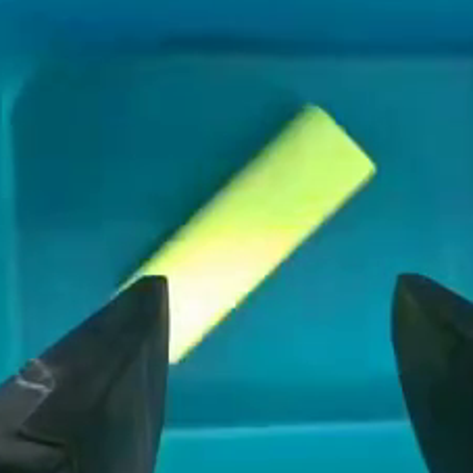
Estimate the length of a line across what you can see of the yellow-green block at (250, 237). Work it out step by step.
True size ≈ 2.6 cm
Endpoints: (213, 199), (278, 266)
Size in pixels = sqrt((278 - 213)^2 + (266 - 199)^2) = 93 px
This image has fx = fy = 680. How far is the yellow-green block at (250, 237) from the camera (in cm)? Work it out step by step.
Depth = focal length * true size / size in pixels = 680 * 2.6 / 93 = 19.0 cm
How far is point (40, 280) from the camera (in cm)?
19.5
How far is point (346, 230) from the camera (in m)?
0.20
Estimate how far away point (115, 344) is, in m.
0.08
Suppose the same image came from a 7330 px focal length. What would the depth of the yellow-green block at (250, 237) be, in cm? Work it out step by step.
Depth = focal length * true size / size in pixels = 7330 * 2.6 / 93 = 204.9 cm
